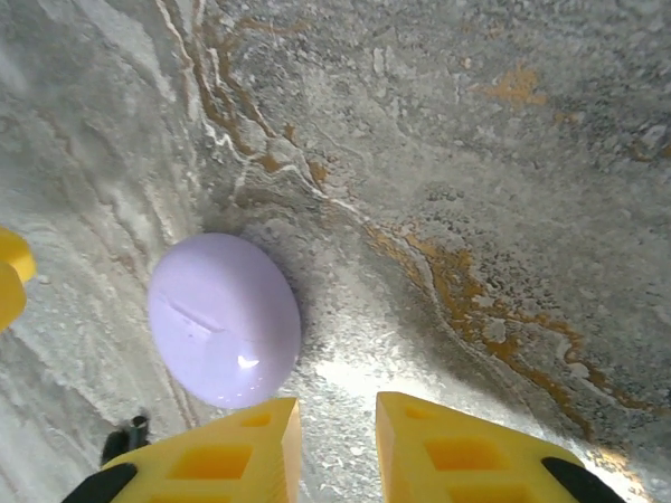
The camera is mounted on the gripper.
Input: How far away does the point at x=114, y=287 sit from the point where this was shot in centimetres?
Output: 16.9 centimetres.
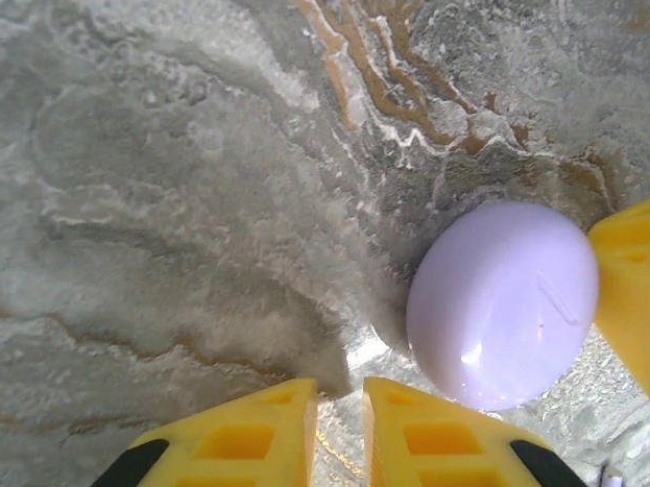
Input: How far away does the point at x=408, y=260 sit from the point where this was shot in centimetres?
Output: 9.9 centimetres.
